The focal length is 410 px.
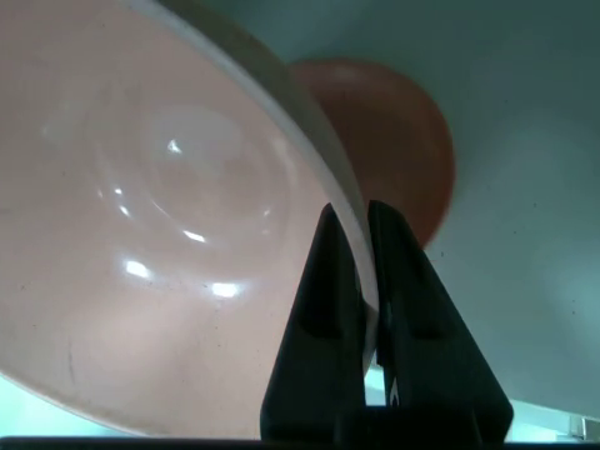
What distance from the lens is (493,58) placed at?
26.0 cm

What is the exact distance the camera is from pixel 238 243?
0.164 m

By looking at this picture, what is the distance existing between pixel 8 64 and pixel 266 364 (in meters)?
0.128

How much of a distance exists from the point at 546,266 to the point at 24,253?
0.227 m

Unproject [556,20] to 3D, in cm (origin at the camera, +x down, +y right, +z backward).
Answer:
(-13.5, 17.0, -25.7)

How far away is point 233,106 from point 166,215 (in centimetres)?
6.0

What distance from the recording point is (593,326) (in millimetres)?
174

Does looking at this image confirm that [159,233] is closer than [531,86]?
Yes

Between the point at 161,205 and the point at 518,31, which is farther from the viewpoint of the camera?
the point at 518,31

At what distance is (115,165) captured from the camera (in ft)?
0.523

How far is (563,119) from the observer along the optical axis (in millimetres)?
225

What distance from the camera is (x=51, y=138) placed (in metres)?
0.152

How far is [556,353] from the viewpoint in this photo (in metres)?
0.174

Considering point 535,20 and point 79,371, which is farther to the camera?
point 535,20

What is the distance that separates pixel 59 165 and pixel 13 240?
32 mm

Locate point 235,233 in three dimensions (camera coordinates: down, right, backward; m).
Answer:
(0.003, -0.025, -0.163)

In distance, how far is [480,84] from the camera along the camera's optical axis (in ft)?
0.835

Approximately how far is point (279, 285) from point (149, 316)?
0.061m

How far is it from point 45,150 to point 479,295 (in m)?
0.195

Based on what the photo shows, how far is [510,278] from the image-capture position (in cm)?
19.5

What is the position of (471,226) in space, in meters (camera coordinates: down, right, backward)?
(0.001, 0.093, -0.214)
